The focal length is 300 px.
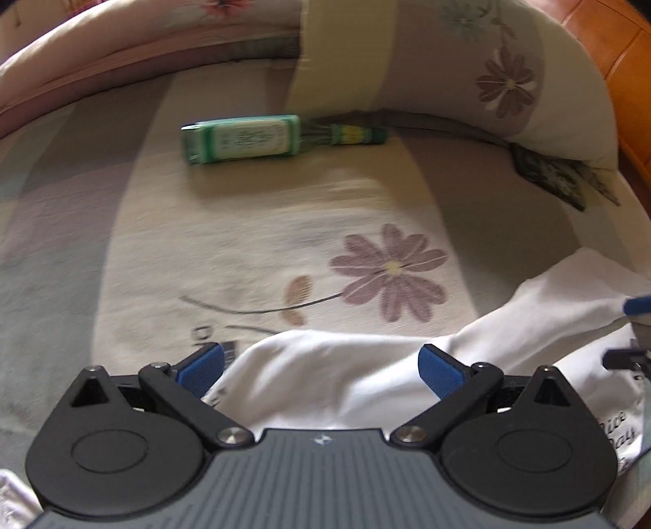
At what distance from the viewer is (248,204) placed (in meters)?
0.289

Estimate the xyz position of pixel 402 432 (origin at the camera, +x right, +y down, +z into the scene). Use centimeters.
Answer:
(1.9, 3.7, 6.2)

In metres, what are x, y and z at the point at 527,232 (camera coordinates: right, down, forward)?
(0.253, -0.052, 0.309)

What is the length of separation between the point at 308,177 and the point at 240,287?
145mm

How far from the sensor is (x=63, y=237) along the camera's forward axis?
0.820 feet

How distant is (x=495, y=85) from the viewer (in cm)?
29.8

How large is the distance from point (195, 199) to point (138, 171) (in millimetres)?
103

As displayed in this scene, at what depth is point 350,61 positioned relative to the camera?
295mm

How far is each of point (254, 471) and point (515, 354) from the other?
0.759 ft

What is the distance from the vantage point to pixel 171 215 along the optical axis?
0.899 ft

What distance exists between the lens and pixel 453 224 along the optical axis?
300 mm

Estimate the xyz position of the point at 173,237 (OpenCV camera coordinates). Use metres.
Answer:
(-0.140, -0.036, 0.262)

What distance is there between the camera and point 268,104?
0.384 metres

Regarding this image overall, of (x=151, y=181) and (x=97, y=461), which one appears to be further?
(x=151, y=181)

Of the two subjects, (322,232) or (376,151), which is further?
(376,151)

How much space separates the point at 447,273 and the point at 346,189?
13.5cm

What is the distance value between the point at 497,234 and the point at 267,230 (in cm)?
25.0

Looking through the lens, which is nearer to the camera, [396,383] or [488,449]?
[488,449]

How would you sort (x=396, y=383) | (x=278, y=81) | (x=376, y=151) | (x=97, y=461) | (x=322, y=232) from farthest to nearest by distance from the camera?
(x=278, y=81)
(x=376, y=151)
(x=322, y=232)
(x=396, y=383)
(x=97, y=461)

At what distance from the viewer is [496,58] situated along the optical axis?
0.274m

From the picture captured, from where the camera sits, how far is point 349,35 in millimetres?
277

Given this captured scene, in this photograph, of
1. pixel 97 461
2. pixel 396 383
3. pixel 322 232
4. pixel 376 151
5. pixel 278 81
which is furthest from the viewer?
pixel 278 81

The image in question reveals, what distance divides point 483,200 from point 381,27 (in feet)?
0.803
